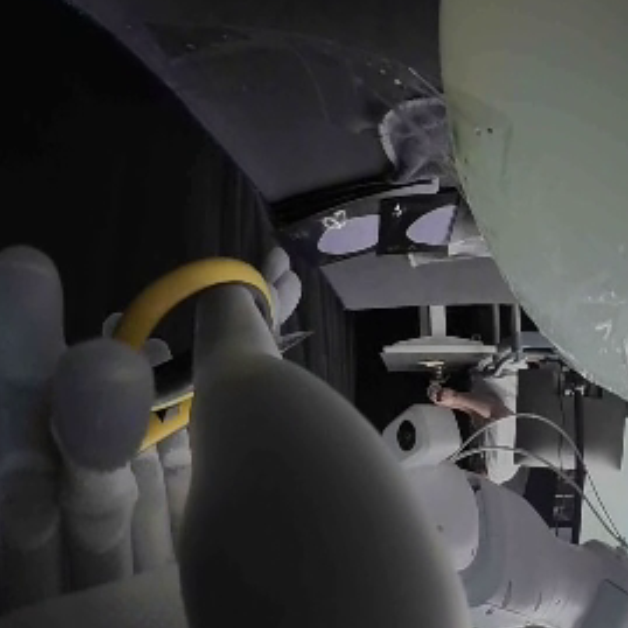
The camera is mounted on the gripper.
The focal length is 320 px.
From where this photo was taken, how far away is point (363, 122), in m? It's 0.227 metres away.
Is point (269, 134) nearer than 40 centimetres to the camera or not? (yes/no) Yes
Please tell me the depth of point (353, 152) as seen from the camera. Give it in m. I'd say 0.255 metres.
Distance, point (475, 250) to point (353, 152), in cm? About 20.8 centimetres.
